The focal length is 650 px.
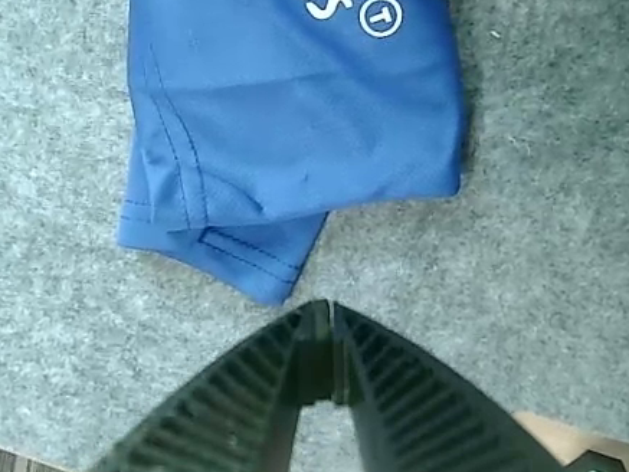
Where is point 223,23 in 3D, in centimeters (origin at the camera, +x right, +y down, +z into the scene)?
(-2.8, -6.5, 20.0)

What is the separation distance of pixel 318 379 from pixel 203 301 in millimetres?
139

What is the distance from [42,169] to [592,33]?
8.05 inches

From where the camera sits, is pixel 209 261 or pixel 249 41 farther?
pixel 209 261

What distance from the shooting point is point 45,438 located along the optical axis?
0.29 m

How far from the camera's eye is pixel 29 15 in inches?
9.56

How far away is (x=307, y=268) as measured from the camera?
24.2 centimetres

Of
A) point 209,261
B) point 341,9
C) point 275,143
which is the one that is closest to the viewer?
point 341,9

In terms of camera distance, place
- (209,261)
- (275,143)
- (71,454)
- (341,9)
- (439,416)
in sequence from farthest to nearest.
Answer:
(71,454) > (209,261) > (275,143) > (341,9) > (439,416)

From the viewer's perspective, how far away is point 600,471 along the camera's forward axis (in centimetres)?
23.9

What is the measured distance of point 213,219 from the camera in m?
0.22

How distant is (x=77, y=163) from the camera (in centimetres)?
25.3

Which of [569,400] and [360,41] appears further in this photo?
[569,400]

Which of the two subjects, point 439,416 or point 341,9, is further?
point 341,9

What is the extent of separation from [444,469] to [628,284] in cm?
16.2

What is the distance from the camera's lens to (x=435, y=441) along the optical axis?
0.302ft

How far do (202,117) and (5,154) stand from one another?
0.09 metres

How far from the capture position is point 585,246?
21.9cm

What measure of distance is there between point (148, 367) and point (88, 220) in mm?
62

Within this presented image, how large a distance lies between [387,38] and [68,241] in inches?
5.92

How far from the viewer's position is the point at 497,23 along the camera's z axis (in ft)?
0.68

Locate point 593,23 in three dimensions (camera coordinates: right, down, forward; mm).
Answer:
(90, -69, 202)

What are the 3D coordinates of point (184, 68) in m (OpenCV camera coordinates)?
(-0.041, -0.053, 0.208)
